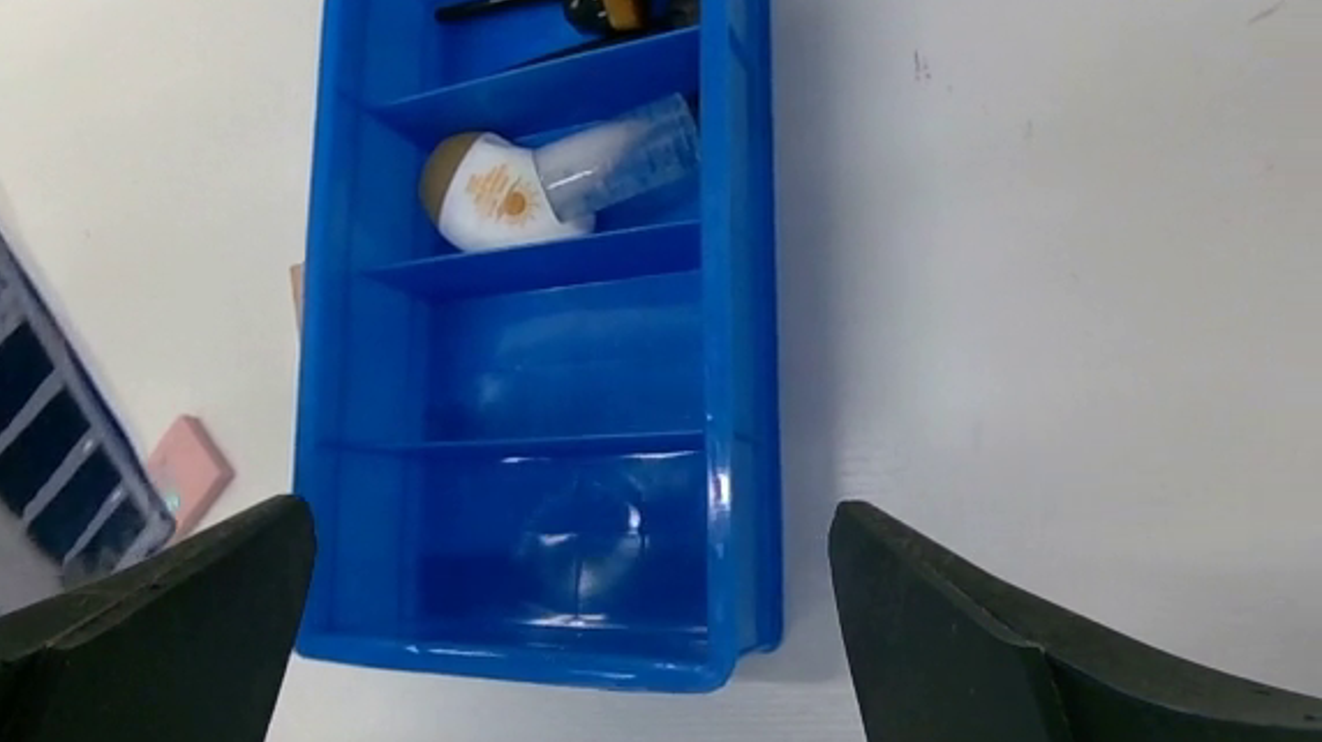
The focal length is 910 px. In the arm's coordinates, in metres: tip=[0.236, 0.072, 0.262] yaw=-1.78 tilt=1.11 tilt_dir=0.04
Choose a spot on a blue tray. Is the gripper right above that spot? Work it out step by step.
Blue tray: at (606, 449)
Going straight down, the gripper lands at: (871, 549)
Offset right in the picture ≈ -0.109 m
Offset up in the picture ≈ 0.044 m
Picture right, in the arm's axes = (cos(yaw), sin(yaw)) = (cos(-1.78), sin(-1.78)) = (-0.208, -0.978)
Picture up, in the arm's axes = (-sin(yaw), cos(yaw)) = (0.978, -0.208)
Move = offset right * picture right + offset up * picture up = -0.109 * (-0.208, -0.978) + 0.044 * (0.978, -0.208) = (0.066, 0.097) m
Target = tip + move = (0.236, 0.072) + (0.066, 0.097) = (0.302, 0.169) m
Distance to move = sqrt(0.066^2 + 0.097^2) = 0.117 m
Lined up (within 0.02 m)? 0.117 >= 0.02, so no
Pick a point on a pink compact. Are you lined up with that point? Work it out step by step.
Pink compact: at (190, 468)
Going straight down, the gripper lands at: (871, 549)
Offset right in the picture ≈ -0.378 m
Offset up in the picture ≈ 0.048 m
Picture right, in the arm's axes = (cos(yaw), sin(yaw)) = (cos(-1.78), sin(-1.78)) = (-0.208, -0.978)
Picture up, in the arm's axes = (-sin(yaw), cos(yaw)) = (0.978, -0.208)
Move = offset right * picture right + offset up * picture up = -0.378 * (-0.208, -0.978) + 0.048 * (0.978, -0.208) = (0.126, 0.360) m
Target = tip + move = (0.236, 0.072) + (0.126, 0.360) = (0.362, 0.432) m
Distance to move = sqrt(0.126^2 + 0.360^2) = 0.381 m
Lined up (within 0.02 m)? 0.381 >= 0.02, so no
